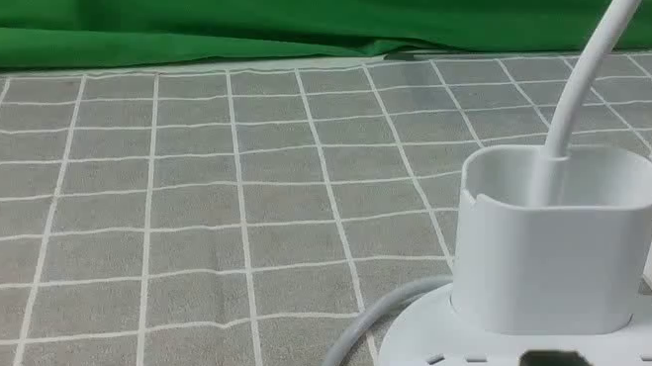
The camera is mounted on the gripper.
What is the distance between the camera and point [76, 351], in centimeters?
36.3 cm

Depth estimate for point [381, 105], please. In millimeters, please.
570 mm

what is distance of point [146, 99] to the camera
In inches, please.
22.7 in

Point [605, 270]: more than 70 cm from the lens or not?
No

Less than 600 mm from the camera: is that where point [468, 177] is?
Yes

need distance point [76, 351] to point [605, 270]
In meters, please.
0.209 m

